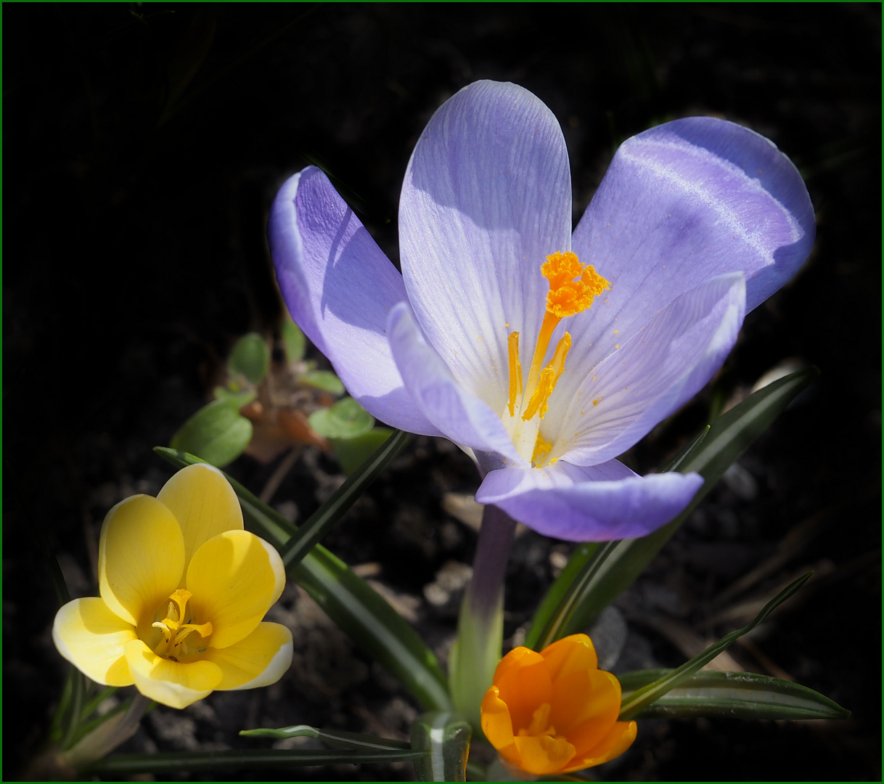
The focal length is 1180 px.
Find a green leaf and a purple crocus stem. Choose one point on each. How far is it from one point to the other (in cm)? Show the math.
Green leaf: at (239, 759), depth ≈ 17.5 cm
Purple crocus stem: at (482, 615), depth ≈ 19.1 cm
Difference across the image ≈ 4.1 cm
Depth difference = 19.1 - 17.5 = 1.6 cm
Straight-line distance = √(difference across the image² + depth difference²) = √(4.1² + 1.6²) = 4.4 cm
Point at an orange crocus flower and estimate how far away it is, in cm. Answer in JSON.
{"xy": [554, 709], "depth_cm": 17.3}
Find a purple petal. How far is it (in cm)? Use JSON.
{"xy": [485, 227], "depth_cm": 18.6}
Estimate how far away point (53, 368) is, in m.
0.230
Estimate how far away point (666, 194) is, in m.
0.185
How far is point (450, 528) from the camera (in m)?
0.239
